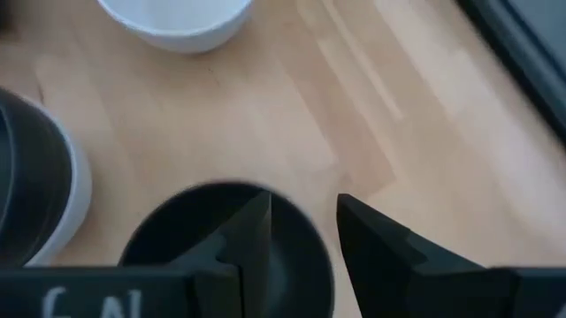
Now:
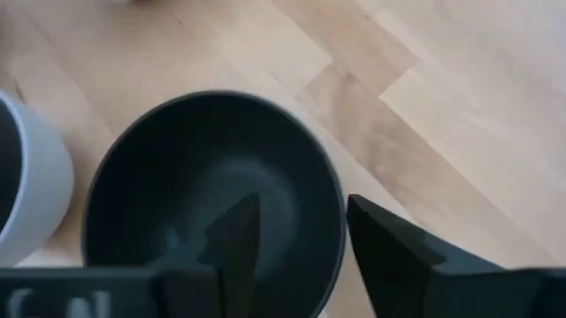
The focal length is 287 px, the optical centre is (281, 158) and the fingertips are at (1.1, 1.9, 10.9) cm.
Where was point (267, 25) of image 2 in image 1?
[290, 109]
